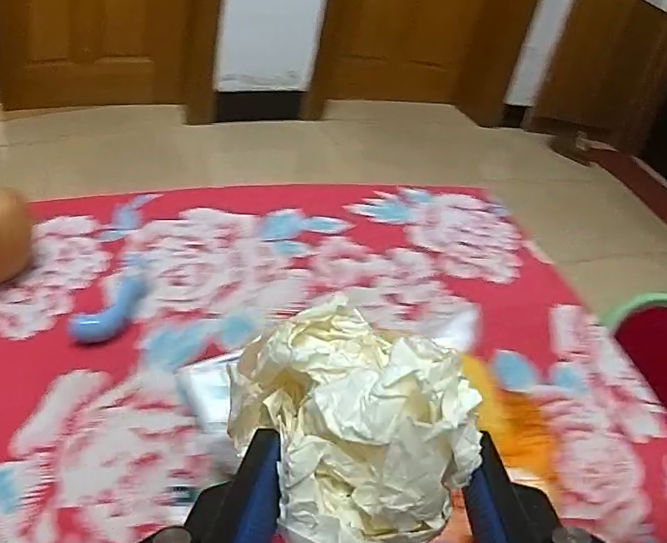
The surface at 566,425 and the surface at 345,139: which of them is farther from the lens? The surface at 345,139 lies farther out.
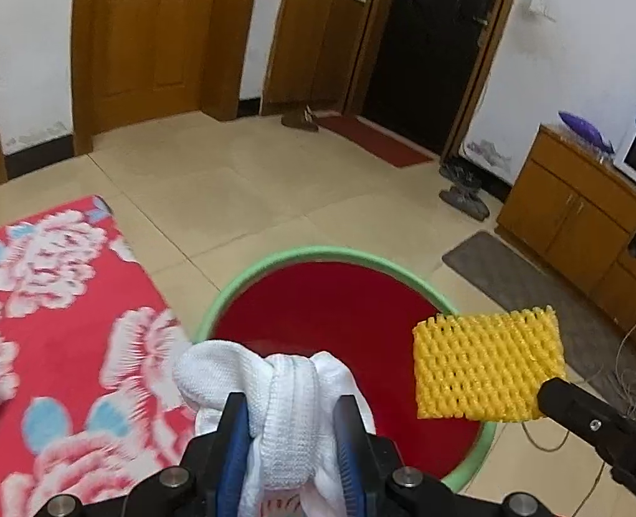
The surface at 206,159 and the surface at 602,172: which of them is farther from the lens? The surface at 206,159 lies farther out.
